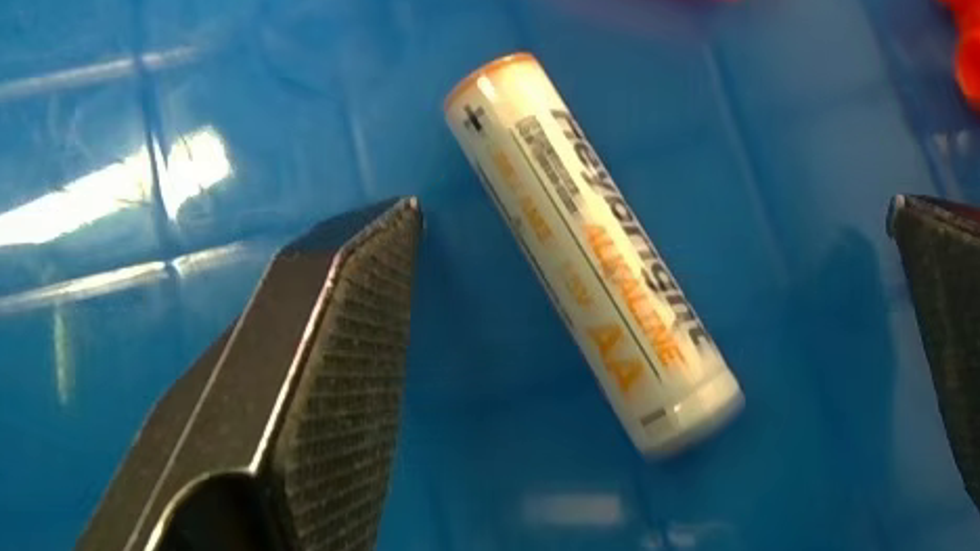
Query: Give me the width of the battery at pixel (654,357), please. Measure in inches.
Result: 0.5in
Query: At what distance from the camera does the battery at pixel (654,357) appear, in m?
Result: 0.095m
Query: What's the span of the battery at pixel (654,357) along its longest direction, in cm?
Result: 5.1cm
